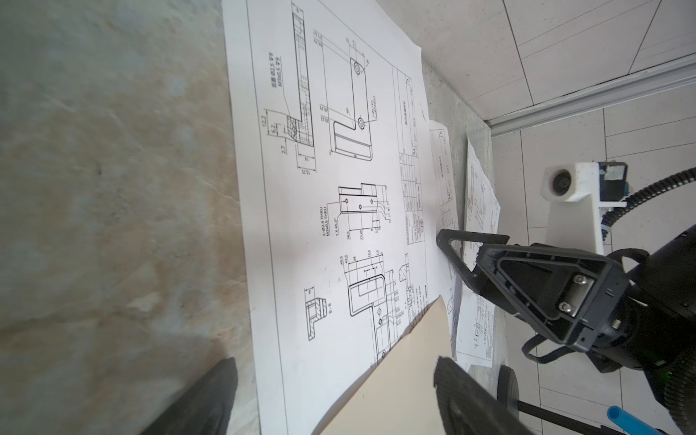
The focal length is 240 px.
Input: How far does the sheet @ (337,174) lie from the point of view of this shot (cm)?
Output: about 15.2 cm
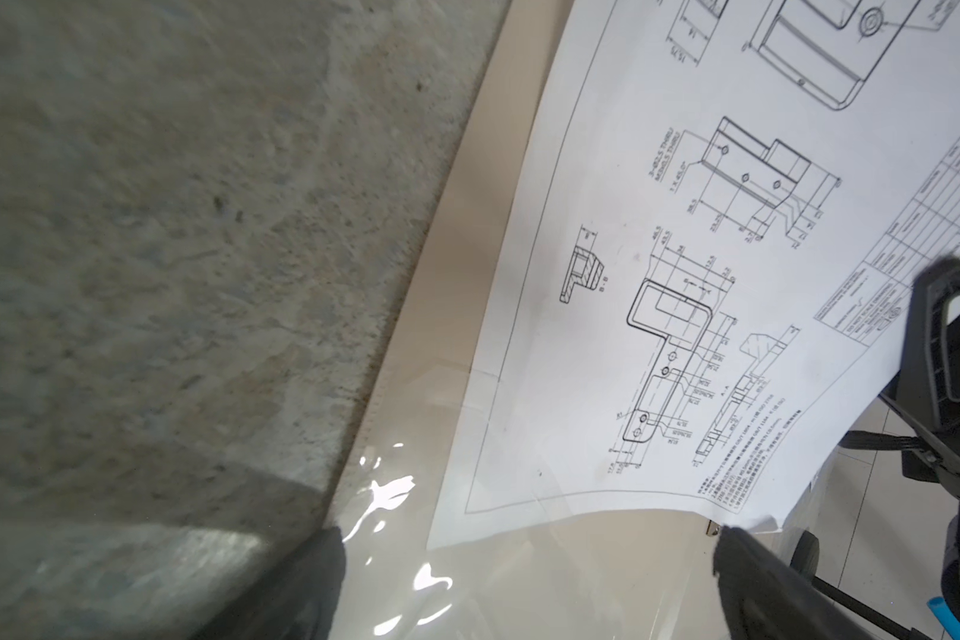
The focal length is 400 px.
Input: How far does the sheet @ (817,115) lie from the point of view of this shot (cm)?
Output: about 13.3 cm
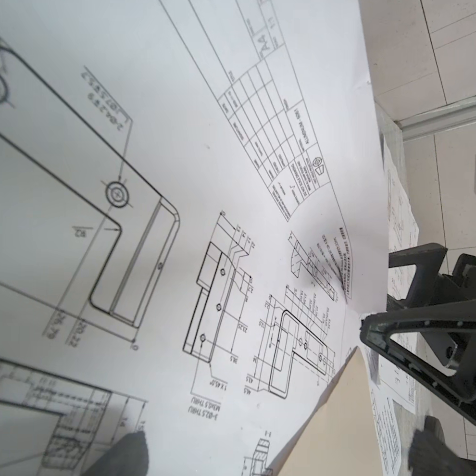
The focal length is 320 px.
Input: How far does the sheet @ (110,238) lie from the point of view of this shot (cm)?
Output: about 9.7 cm
